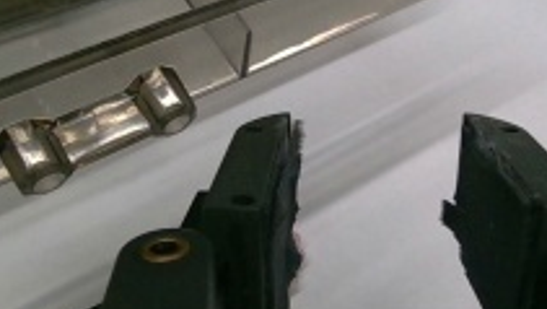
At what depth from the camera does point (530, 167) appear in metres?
0.080

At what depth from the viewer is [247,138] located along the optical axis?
0.095 m

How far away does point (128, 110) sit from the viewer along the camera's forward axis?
0.111 meters

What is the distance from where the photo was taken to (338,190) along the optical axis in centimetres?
15.9

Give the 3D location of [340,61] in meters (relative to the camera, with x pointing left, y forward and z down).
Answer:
(-0.022, 0.183, -0.030)

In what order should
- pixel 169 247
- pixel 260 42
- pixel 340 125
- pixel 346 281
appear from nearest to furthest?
pixel 169 247 → pixel 260 42 → pixel 346 281 → pixel 340 125

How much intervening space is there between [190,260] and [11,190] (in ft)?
0.322

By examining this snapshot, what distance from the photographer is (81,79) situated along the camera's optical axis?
0.102 metres

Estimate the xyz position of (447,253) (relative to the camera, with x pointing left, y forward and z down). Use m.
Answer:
(-0.049, 0.153, 0.028)

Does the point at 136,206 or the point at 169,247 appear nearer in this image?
the point at 169,247

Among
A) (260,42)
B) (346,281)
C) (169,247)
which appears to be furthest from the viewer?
(346,281)

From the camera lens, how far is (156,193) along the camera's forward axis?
0.505 feet

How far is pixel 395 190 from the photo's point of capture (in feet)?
0.528

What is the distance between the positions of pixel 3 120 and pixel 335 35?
7.9 cm

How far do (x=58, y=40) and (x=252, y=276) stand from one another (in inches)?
4.93

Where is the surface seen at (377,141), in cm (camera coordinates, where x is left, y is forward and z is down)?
(-3.2, 16.9, -0.4)

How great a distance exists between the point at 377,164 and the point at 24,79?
10.0cm

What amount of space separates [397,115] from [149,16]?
84 millimetres

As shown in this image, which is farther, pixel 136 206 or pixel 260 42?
pixel 136 206

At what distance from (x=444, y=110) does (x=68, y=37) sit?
11.8cm

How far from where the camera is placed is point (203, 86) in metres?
0.127

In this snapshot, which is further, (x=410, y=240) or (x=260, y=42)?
(x=410, y=240)

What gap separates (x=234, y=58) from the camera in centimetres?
12.5
